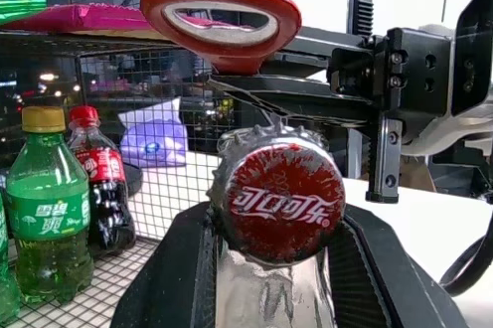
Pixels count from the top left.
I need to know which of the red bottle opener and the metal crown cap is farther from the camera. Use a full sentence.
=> Of the red bottle opener and the metal crown cap, the one farther from the camera is the red bottle opener.
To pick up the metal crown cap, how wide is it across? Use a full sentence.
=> The estimated width of the metal crown cap is 2.7 centimetres.
